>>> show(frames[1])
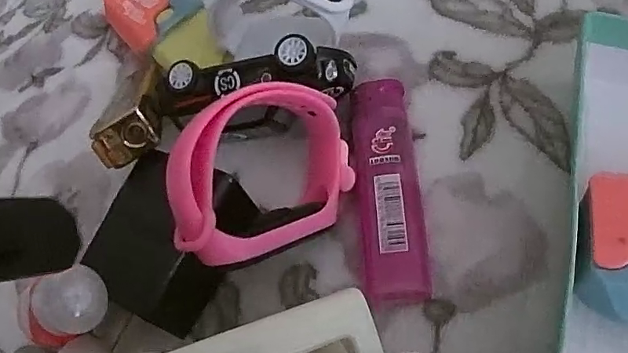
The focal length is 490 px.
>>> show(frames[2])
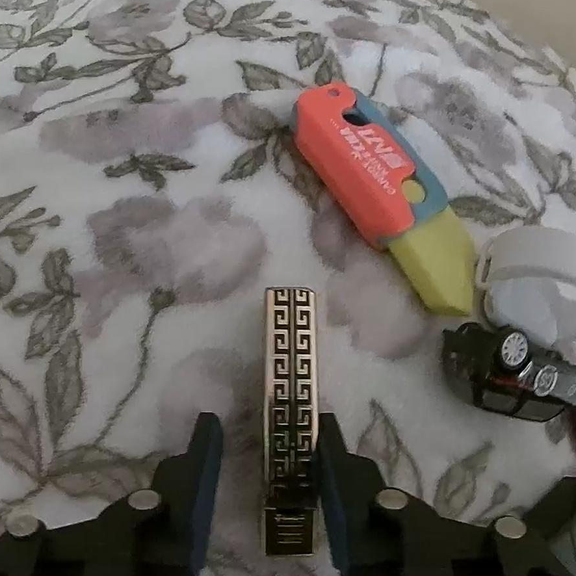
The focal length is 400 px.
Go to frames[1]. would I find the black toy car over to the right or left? left
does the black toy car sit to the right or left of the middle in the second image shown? right
